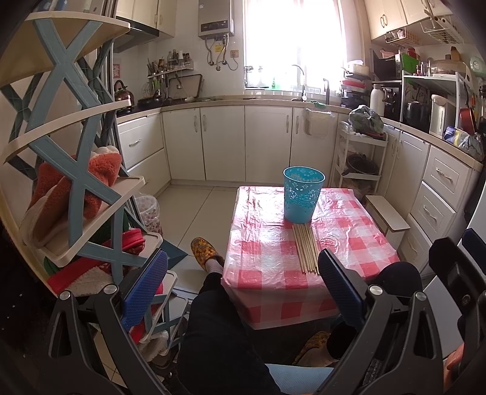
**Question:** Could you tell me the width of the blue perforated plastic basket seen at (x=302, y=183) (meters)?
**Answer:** Around 0.110m.

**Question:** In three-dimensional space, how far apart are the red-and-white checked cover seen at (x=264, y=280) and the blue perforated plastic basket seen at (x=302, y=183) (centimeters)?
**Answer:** Around 28.8cm.

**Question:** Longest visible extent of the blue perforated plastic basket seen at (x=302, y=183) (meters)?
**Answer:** Around 0.193m.

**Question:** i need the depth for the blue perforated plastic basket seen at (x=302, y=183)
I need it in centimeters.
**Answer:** Around 51.6cm.

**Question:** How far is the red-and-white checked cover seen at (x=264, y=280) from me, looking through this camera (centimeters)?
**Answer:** Around 40.8cm.

